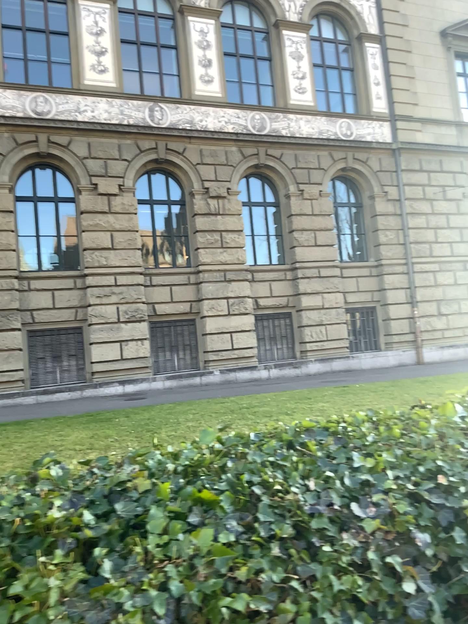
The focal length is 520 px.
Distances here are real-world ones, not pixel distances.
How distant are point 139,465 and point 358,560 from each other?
73 centimetres

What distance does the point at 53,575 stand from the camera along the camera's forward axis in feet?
3.66

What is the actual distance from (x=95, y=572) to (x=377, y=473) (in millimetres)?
827

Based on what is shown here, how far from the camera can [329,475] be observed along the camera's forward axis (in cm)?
150

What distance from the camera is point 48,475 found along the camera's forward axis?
1506 mm

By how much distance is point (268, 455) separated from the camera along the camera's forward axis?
1591 millimetres

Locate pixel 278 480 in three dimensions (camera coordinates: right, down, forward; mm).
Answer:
(127, 493, 1455)

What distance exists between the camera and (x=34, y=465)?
162 cm

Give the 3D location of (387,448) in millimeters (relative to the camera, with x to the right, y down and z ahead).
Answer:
(502, 465, 1675)

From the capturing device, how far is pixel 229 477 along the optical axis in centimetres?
147

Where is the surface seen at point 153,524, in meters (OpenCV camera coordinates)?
(-0.20, 0.54, 1.28)

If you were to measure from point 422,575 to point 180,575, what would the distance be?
1.94 feet

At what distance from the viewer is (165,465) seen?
1.60 metres

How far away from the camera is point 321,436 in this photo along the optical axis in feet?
5.79

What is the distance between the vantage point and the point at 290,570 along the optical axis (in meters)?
1.19
